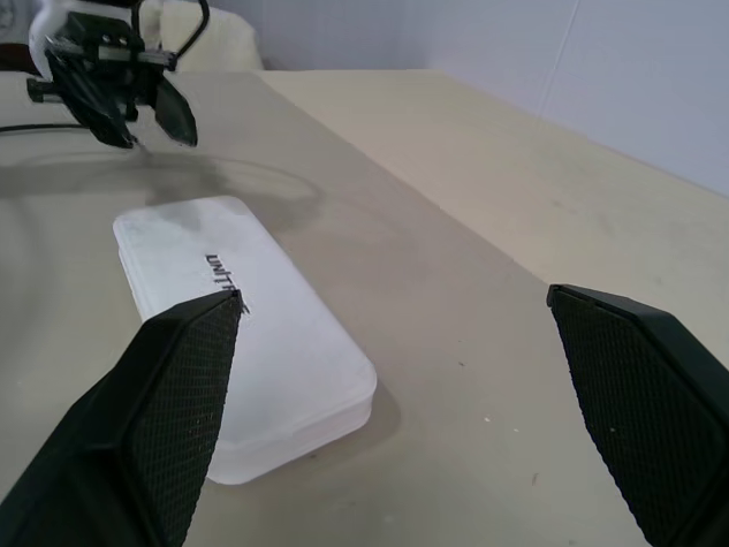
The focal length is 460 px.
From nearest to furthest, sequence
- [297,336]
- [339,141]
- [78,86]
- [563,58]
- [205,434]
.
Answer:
1. [205,434]
2. [297,336]
3. [78,86]
4. [339,141]
5. [563,58]

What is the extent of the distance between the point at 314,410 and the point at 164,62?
0.854 ft

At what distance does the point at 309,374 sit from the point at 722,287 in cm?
38.2

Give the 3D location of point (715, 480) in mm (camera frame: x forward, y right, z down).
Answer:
(58, 45, 26)

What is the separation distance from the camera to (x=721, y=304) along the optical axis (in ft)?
1.210

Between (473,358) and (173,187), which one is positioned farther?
(173,187)

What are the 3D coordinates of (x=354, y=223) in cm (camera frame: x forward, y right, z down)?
(39.0, -0.9, -4.3)

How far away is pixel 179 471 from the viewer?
2.63 inches

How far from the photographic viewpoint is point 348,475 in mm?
204

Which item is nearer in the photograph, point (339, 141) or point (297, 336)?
point (297, 336)

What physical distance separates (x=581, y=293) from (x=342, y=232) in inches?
11.54

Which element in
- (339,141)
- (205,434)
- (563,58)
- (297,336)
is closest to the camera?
(205,434)

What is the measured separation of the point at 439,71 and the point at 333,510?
920 millimetres

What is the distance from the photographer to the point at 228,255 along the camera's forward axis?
281 mm

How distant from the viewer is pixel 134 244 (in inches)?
10.83

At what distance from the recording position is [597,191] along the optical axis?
535 mm

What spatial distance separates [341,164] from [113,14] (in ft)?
0.814

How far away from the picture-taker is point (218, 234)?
11.67 inches

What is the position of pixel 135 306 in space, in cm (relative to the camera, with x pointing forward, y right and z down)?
(27.7, -14.1, 2.0)

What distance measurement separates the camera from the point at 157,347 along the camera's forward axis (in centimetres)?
6.8

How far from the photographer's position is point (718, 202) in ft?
1.823

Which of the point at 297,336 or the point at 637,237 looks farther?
the point at 637,237

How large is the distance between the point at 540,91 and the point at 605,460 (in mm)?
825
